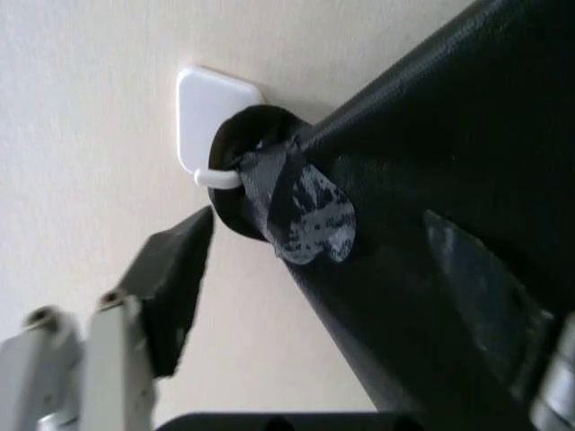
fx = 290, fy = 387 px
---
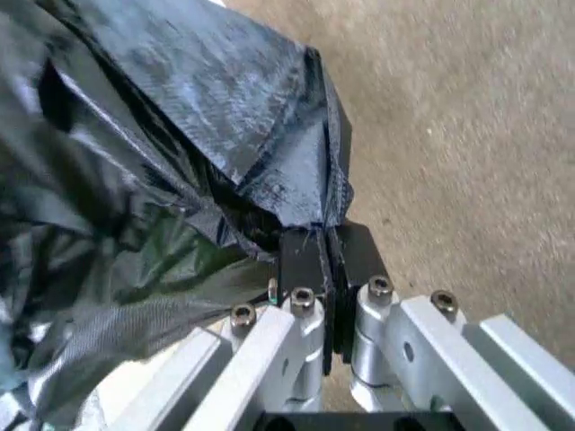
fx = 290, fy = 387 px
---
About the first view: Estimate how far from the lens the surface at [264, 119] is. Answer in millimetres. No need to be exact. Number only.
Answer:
142
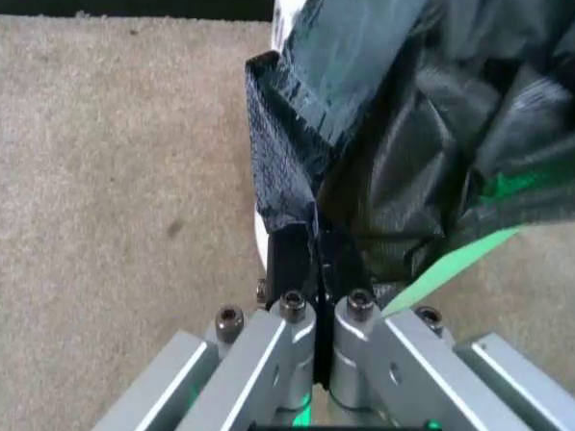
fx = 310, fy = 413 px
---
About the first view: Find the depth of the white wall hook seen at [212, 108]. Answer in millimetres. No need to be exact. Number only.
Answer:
161
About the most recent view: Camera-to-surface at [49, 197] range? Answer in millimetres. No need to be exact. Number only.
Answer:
329
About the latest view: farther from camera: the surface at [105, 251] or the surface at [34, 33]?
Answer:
surface at [34, 33]
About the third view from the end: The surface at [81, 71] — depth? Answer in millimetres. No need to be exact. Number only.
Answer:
168
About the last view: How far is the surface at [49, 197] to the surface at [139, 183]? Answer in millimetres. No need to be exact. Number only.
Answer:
91
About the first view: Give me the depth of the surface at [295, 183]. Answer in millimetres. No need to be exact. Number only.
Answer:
124
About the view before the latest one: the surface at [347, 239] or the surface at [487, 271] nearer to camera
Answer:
surface at [347, 239]
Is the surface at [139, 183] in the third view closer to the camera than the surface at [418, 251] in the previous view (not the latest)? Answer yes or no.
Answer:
No
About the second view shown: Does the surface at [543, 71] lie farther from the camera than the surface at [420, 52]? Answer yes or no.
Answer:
No
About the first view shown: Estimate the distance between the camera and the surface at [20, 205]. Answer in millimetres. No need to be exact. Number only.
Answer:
226
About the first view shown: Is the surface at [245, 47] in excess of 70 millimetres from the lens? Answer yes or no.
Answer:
Yes
